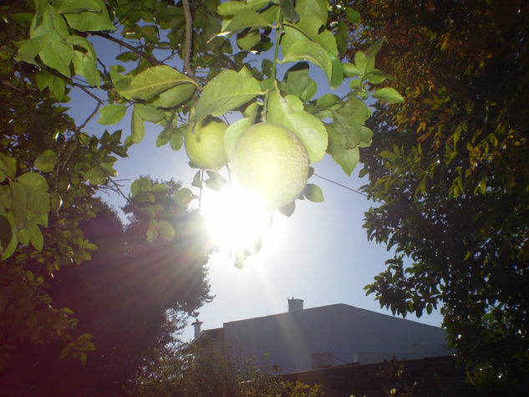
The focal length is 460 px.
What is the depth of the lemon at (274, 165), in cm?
45.1
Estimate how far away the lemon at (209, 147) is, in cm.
56.1
